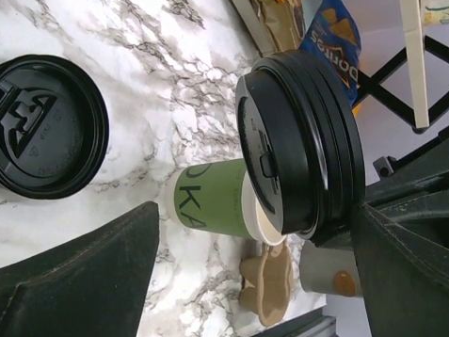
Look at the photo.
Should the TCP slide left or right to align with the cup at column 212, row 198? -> left
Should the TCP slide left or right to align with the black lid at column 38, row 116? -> left
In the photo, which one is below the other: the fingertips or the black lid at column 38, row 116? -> the fingertips
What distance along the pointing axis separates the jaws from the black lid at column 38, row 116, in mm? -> 94
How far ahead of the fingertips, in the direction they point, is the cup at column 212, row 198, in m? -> 0.110
